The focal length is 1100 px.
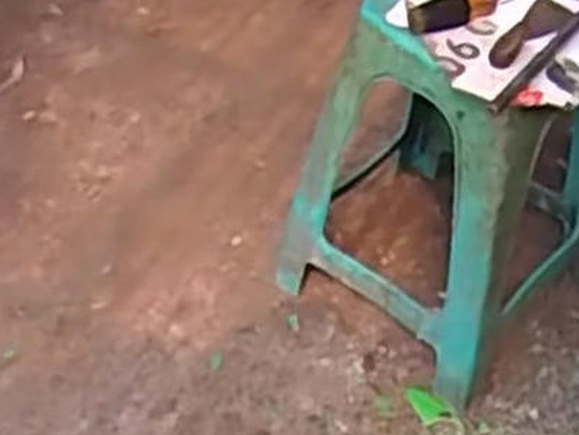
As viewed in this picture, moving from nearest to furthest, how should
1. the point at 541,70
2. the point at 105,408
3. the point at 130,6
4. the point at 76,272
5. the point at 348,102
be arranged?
1. the point at 541,70
2. the point at 348,102
3. the point at 105,408
4. the point at 76,272
5. the point at 130,6

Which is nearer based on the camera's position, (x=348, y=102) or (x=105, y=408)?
(x=348, y=102)

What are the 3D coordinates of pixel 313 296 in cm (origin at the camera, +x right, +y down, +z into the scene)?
(3.3, 10.7, 148.9)

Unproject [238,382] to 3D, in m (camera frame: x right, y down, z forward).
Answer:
(-0.065, 0.209, 1.404)

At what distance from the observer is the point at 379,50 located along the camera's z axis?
1.18 metres

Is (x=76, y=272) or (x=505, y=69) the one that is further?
(x=76, y=272)

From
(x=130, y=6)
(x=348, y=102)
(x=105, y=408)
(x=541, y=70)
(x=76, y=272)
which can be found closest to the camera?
(x=541, y=70)

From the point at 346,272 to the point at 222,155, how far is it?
389 millimetres

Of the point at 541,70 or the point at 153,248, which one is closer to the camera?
the point at 541,70

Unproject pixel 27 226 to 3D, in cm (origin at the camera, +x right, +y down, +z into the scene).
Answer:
(-37.0, 1.3, 159.0)

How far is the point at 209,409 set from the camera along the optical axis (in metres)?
1.37

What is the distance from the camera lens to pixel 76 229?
1594 mm

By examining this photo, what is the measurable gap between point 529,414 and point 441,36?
20.40 inches

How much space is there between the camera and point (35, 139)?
1648 millimetres

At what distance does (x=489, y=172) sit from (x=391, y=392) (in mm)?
374

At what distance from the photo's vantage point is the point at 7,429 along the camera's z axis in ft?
4.45

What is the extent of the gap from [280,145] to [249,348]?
423 mm

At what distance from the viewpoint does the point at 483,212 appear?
1.20 meters

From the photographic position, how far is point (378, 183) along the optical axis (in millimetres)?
1657

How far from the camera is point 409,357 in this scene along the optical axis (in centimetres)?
143.7

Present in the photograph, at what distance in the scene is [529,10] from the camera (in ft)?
3.92

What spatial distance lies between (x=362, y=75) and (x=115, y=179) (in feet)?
1.84

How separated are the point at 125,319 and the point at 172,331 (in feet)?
0.22
